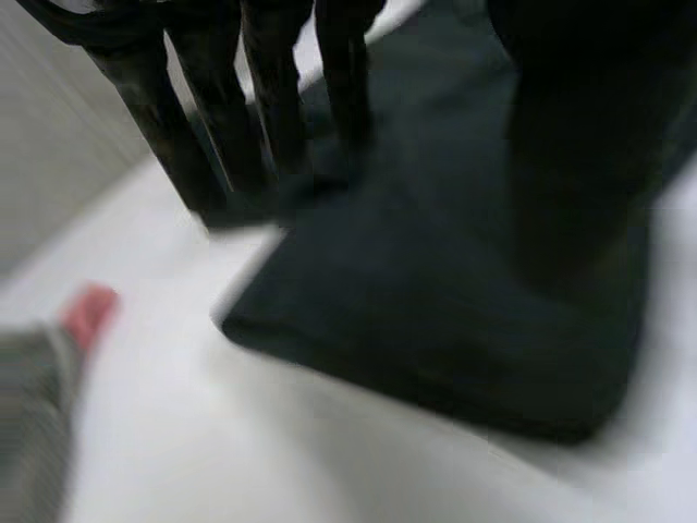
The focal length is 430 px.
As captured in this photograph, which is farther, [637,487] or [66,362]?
[66,362]

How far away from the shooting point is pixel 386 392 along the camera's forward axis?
0.230 meters

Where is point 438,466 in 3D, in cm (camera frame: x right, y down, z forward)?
(4.0, 9.0, 19.1)

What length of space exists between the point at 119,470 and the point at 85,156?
53.8 cm

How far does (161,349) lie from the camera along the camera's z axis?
13.29 inches

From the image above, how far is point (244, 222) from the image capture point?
41.8cm

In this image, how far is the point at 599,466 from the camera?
0.578ft

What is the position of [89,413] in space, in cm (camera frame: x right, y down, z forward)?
(-19.7, 11.3, 32.2)

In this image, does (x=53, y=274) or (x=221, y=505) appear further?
(x=53, y=274)

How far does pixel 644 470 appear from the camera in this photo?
0.171m

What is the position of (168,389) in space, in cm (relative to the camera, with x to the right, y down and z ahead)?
(-12.8, 8.8, 30.1)

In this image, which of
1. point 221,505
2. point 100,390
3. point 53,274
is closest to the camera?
point 221,505

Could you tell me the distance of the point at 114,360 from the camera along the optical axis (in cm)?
35.6

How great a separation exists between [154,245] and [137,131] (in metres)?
0.304

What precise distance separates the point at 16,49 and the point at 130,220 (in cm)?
26.6

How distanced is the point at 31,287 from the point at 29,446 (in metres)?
0.400

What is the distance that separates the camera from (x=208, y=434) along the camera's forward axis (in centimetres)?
25.7

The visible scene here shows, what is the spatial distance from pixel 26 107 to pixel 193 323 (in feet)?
1.570

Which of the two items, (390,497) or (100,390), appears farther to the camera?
(100,390)

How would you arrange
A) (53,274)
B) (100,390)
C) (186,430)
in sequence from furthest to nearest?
1. (53,274)
2. (100,390)
3. (186,430)

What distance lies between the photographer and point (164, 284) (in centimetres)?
40.9

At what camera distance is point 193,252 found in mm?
428
